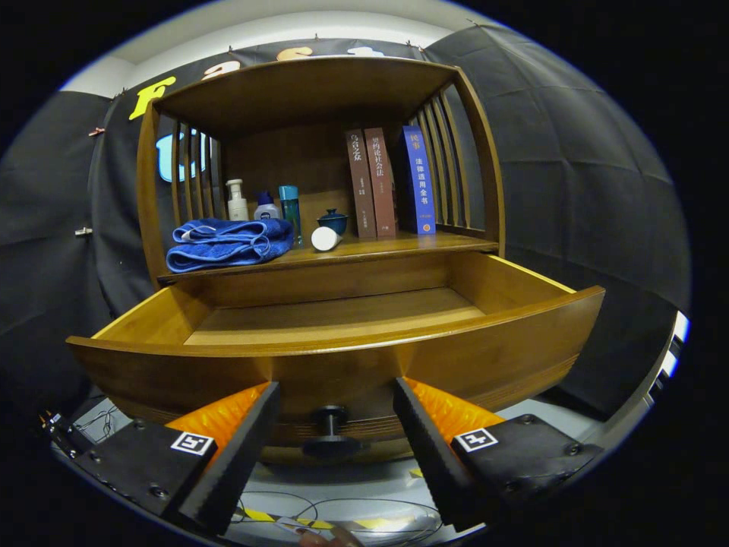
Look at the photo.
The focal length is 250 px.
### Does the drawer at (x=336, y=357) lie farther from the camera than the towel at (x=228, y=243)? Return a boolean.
False

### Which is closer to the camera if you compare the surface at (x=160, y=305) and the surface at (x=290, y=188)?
Pretty sure it's the surface at (x=160, y=305).

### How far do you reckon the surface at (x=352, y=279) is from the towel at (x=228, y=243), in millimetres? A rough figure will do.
Looks like 224 mm.

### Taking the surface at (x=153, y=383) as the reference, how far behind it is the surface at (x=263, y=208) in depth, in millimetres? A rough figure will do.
394 mm, approximately.

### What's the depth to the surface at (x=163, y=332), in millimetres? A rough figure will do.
Its depth is about 258 mm.

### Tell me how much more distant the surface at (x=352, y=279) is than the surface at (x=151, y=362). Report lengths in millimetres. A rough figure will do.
Depth difference is 334 mm.

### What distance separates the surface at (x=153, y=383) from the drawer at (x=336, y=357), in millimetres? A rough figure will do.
They're about 144 mm apart.

